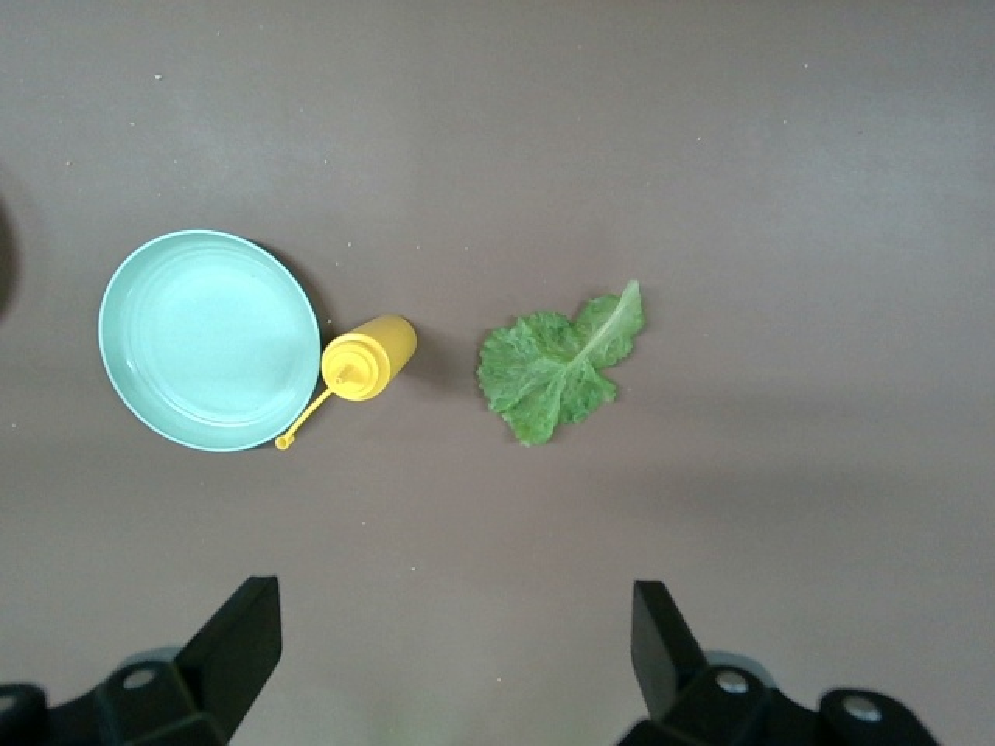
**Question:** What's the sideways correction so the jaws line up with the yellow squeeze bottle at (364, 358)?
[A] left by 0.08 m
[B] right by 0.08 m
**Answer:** A

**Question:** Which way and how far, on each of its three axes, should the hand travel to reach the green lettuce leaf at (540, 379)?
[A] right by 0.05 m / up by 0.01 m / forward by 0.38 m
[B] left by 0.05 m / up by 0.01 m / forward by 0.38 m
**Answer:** A

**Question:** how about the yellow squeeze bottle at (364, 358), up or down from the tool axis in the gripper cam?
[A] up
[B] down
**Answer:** A

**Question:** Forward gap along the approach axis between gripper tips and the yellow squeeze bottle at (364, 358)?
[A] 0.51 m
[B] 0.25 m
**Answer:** B

